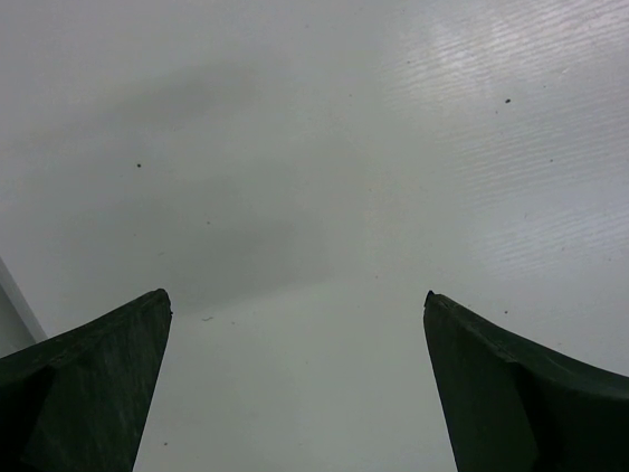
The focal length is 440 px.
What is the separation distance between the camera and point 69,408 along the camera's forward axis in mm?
88

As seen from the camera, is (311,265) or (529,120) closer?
(529,120)

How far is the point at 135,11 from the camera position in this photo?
275mm

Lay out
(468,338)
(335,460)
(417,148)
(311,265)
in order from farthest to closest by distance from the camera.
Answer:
(335,460) → (311,265) → (417,148) → (468,338)

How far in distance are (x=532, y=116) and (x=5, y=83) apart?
348 millimetres

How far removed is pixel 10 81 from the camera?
0.961ft

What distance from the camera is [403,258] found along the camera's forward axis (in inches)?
12.51

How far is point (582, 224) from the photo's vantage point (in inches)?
11.87

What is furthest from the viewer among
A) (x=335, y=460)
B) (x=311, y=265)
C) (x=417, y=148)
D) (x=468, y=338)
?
(x=335, y=460)

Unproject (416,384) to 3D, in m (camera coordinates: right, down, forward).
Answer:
(0.083, 0.121, 0.353)

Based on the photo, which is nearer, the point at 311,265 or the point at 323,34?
the point at 323,34

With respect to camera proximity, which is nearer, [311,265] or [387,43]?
[387,43]

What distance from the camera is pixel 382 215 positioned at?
0.308m

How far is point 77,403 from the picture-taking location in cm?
9.1

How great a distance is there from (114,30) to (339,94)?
0.486 feet

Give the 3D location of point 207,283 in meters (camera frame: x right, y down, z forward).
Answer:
(-0.082, 0.036, 0.334)

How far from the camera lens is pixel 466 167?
11.57 inches

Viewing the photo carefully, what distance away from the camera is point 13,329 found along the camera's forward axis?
0.358m

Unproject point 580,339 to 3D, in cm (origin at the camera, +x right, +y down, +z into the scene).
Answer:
(20.4, 7.9, 33.1)

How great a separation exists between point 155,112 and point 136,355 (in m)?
0.216

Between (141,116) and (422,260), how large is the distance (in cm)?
21.9

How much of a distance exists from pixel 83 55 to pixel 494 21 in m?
0.260

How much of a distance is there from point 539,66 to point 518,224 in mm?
102
